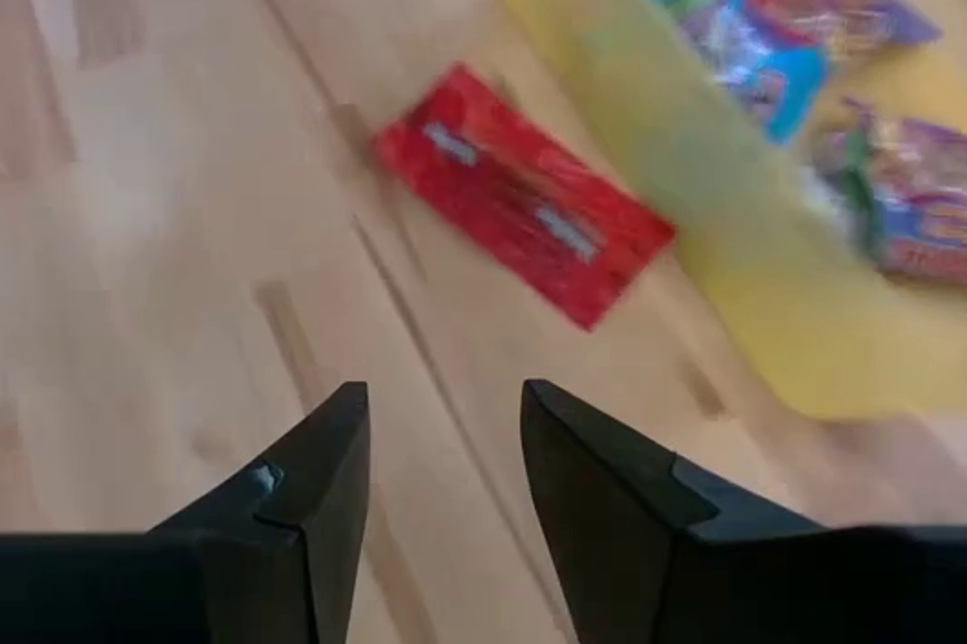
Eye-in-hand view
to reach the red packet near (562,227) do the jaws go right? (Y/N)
Y
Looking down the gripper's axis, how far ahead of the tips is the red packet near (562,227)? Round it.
~12 centimeters
